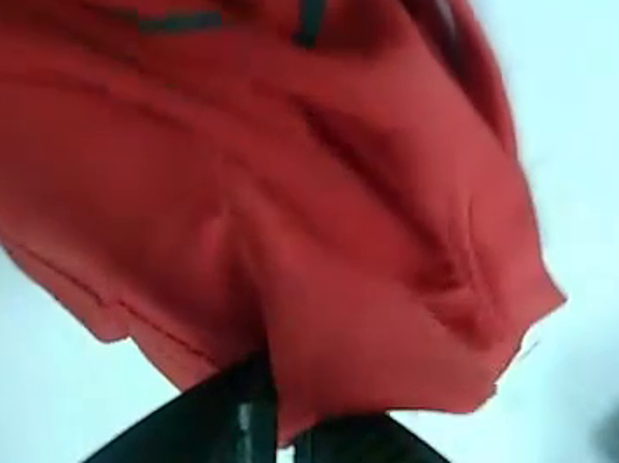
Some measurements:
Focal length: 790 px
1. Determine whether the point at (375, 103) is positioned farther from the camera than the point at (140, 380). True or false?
false
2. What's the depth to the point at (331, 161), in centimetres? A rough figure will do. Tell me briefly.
Roughly 17cm from the viewpoint.
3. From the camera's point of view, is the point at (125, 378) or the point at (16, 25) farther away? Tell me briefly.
The point at (125, 378), I'd say.
